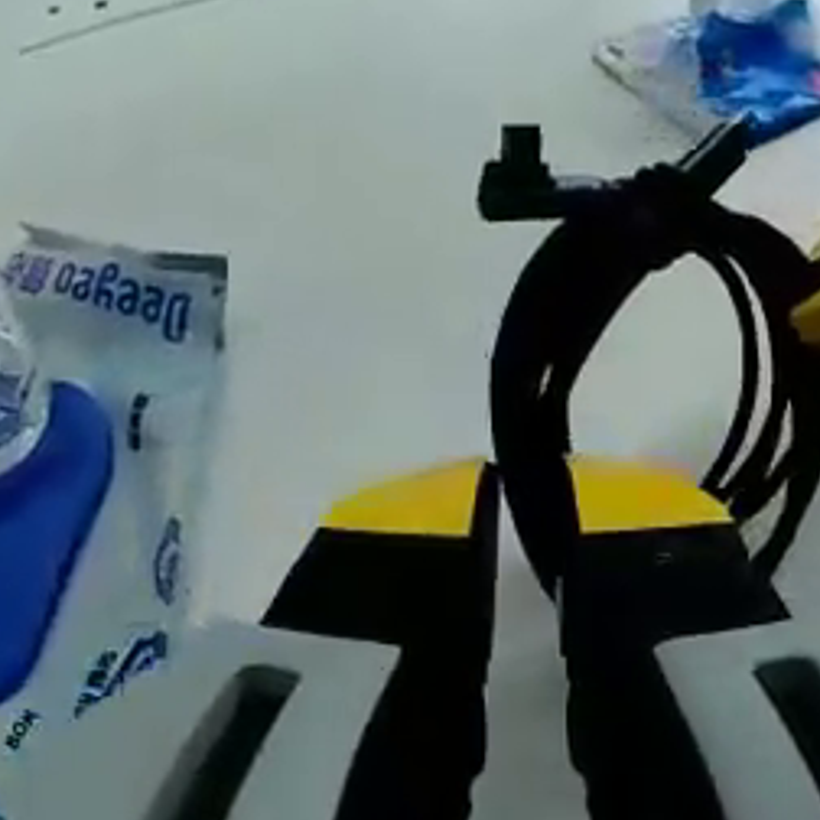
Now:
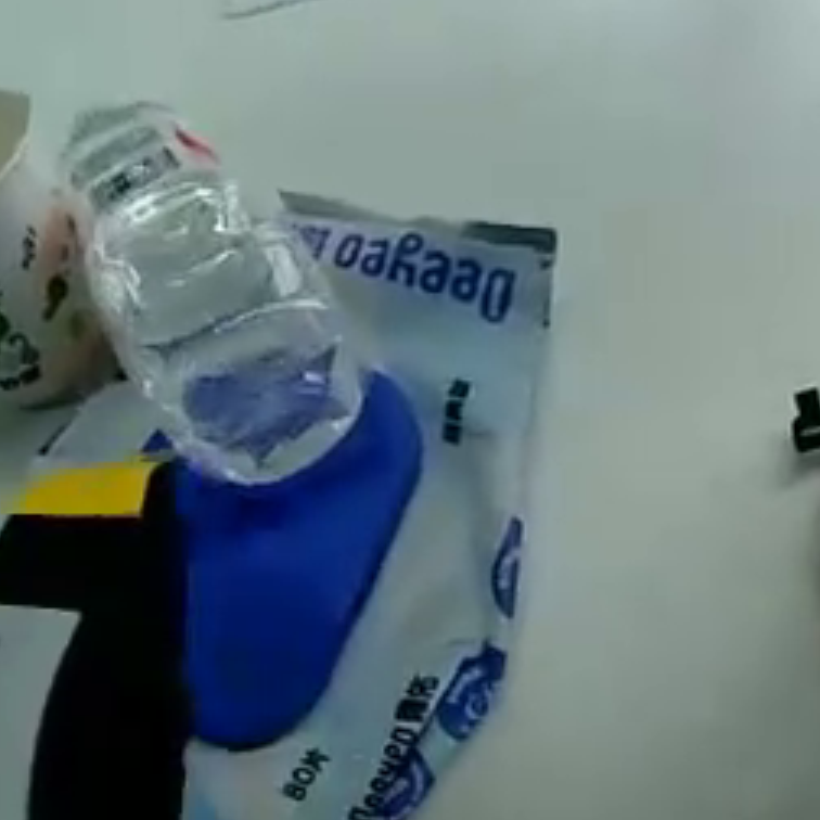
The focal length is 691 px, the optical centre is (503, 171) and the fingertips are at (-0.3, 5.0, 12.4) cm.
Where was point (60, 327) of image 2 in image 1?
out of view
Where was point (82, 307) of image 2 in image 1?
out of view
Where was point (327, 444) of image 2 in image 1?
[23, 450]
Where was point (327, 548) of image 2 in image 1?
[32, 539]
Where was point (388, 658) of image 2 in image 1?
[83, 634]
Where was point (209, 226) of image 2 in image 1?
out of view
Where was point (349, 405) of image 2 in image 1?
[37, 418]
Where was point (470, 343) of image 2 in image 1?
[155, 360]
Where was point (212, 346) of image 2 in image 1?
out of view
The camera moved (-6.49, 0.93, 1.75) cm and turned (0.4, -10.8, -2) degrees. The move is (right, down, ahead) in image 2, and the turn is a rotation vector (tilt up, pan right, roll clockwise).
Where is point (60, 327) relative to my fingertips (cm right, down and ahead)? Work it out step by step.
Same point in image 1: out of view, so can't triangulate
Estimated depth ≈ 17.0 cm
Right of the camera ≈ -13.1 cm
Down from the camera ≈ 4.6 cm
Offset = (right, down, depth) - fingertips = (-13.1, 4.6, 17.0) - (-0.3, 5.0, 12.4) = (-12.8, -0.4, 4.6) cm
If I closed now, would that point be between the fingertips? no
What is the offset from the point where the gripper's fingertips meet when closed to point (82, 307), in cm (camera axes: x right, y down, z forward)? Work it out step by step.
Same point in image 1: out of view, so can't triangulate
Estimated depth ≈ 18.2 cm
Right of the camera ≈ -13.0 cm
Down from the camera ≈ 4.2 cm
Offset = (right, down, depth) - fingertips = (-13.0, 4.2, 18.2) - (-0.3, 5.0, 12.4) = (-12.7, -0.8, 5.8) cm
If I closed now, would that point be between the fingertips? no
